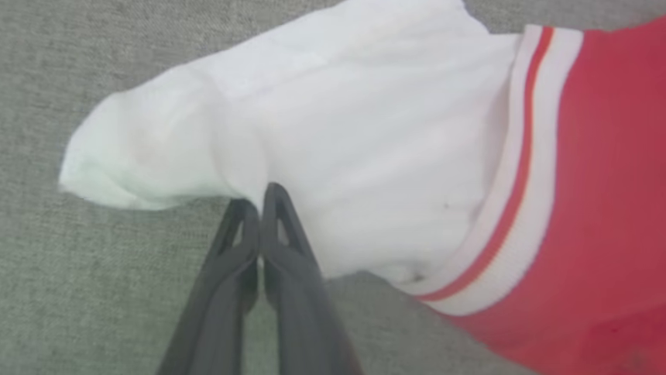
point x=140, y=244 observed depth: 11 cm
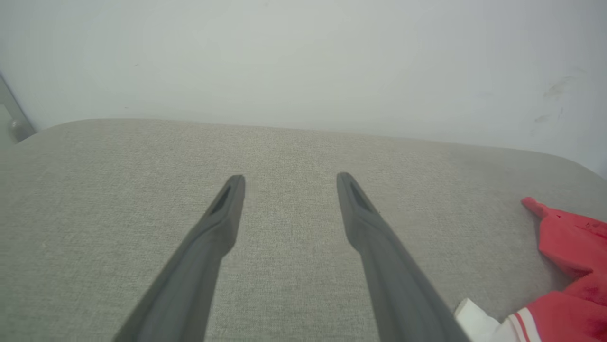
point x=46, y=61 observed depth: 50 cm
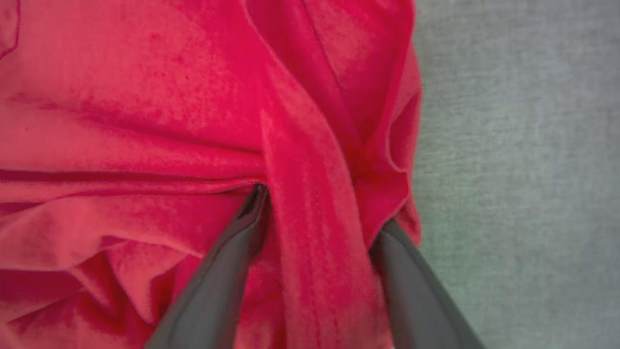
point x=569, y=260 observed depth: 9 cm
